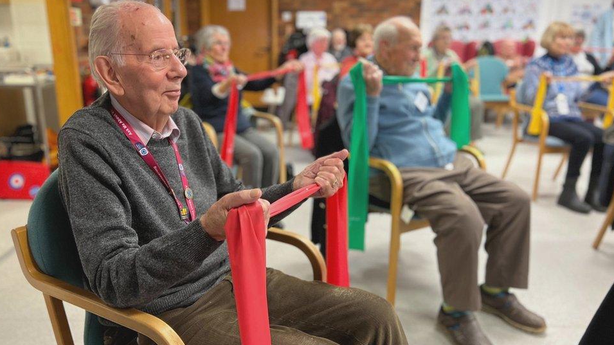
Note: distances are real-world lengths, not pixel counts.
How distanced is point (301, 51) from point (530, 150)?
3.21 meters

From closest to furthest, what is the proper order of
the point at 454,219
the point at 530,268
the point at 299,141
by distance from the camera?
the point at 454,219, the point at 530,268, the point at 299,141

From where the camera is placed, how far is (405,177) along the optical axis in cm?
205

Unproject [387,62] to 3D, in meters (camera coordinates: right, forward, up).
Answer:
(0.38, 2.21, 0.52)

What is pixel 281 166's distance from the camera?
350 cm

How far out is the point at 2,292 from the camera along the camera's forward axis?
7.37ft

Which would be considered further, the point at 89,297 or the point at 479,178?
the point at 479,178

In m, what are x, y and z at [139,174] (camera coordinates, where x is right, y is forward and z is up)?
(-0.39, 1.09, 0.00)

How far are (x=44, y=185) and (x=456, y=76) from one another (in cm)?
189

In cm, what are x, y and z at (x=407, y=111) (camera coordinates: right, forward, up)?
(48, 220, 29)

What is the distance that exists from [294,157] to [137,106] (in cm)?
374

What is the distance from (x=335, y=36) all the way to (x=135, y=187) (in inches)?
208

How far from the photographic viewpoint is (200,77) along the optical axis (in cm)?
303

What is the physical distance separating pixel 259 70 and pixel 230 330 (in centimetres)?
708

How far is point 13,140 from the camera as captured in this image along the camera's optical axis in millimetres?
3858

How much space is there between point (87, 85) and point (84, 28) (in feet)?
1.64

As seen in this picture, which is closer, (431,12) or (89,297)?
(89,297)

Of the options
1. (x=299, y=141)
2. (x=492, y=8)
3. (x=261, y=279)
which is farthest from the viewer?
(x=492, y=8)

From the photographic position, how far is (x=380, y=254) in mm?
2743

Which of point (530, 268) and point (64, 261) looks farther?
point (530, 268)

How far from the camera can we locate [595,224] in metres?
3.23

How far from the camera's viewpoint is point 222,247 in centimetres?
127

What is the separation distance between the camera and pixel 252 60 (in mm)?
7718
